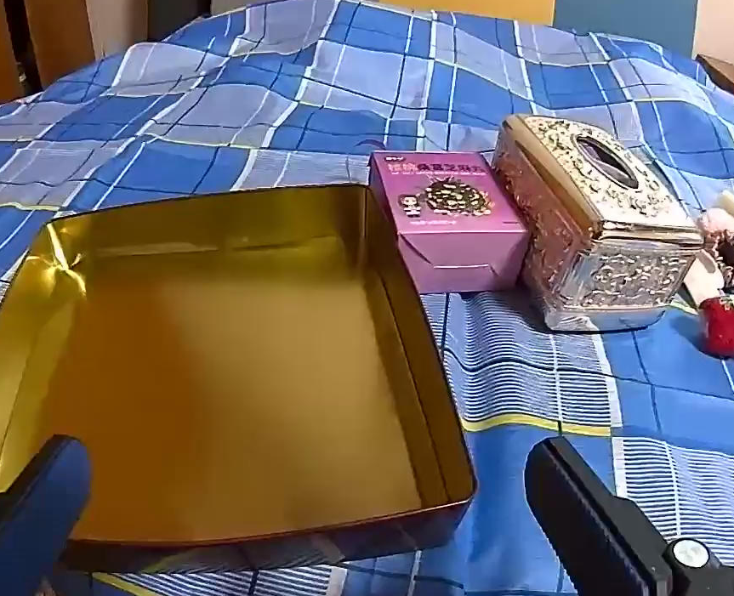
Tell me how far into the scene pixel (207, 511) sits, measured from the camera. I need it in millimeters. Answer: About 266mm.
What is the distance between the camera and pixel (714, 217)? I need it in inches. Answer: About 19.4in.
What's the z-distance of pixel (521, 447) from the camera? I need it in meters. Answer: About 0.302m.
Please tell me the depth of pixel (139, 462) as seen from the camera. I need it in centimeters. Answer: About 28.2cm.
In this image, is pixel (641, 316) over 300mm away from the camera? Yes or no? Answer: Yes.
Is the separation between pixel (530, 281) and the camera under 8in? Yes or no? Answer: No.
